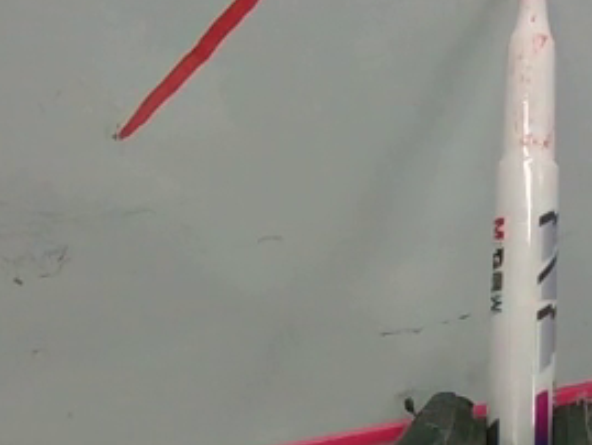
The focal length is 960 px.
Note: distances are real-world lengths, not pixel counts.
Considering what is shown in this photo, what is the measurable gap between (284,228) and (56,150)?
0.041 meters

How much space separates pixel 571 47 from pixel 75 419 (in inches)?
4.91

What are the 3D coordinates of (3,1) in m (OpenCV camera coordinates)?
(-0.041, -0.032, 0.156)

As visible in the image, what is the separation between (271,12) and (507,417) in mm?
75

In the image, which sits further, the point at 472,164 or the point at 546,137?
the point at 472,164

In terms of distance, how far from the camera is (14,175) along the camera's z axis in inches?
6.86

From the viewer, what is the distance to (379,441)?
0.229m

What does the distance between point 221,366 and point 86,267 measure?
3.6 cm

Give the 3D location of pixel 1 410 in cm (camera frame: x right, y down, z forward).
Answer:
(-5.6, 3.8, 20.6)

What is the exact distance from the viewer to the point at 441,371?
21.6 centimetres

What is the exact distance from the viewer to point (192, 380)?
0.683 ft

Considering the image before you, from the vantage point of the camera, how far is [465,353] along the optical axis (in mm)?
215

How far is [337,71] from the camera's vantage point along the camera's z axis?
0.169 meters

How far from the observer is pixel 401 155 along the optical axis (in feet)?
0.594

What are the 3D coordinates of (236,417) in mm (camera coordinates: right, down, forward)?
(-12, 43, 217)

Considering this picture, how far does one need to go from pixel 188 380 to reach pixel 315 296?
0.033 metres

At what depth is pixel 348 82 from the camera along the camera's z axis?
171 mm

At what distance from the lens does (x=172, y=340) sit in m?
0.201
